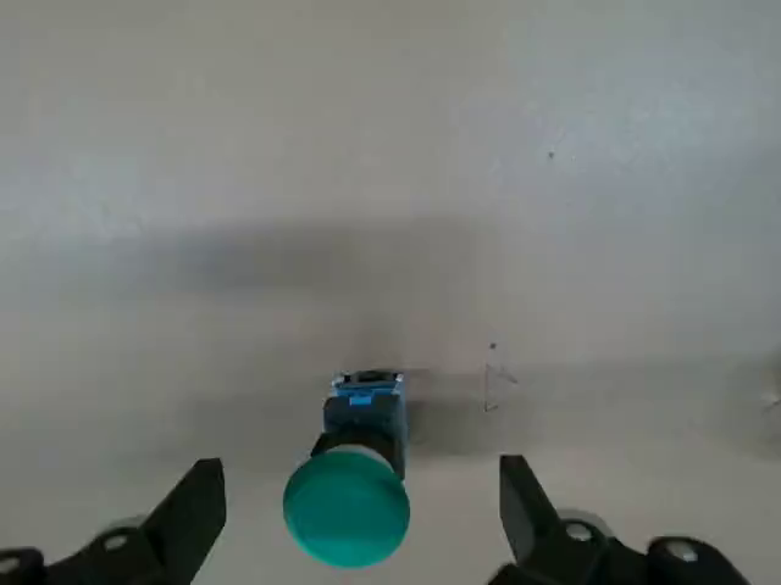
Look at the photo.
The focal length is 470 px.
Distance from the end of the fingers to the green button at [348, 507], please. 2 centimeters
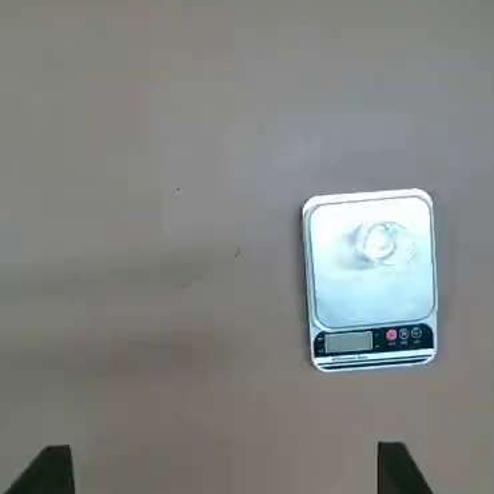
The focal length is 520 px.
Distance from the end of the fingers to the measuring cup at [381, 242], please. 44 centimeters
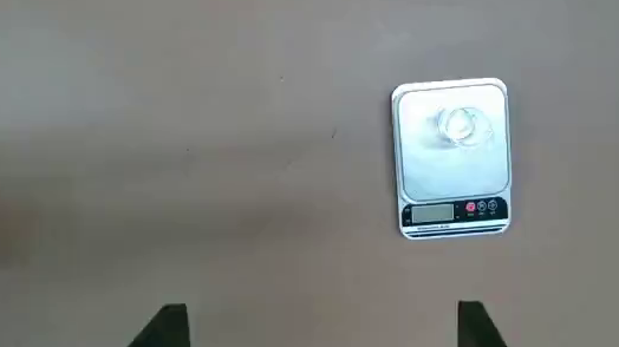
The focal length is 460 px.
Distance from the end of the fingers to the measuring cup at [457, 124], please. 44 centimeters
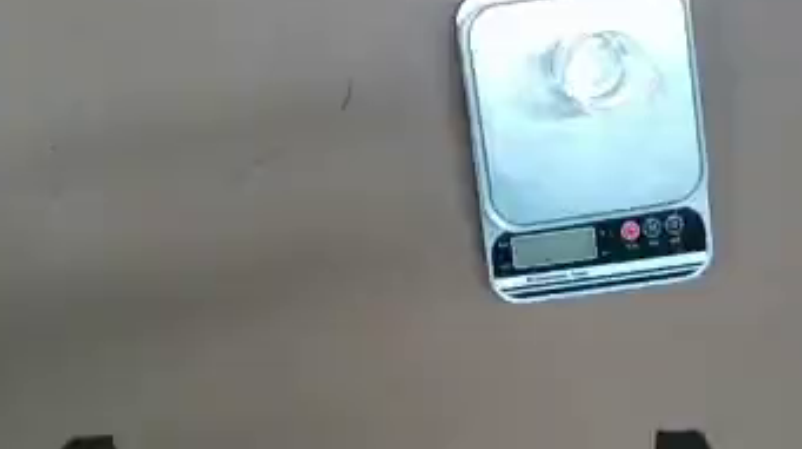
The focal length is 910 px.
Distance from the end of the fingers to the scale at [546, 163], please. 42 centimeters
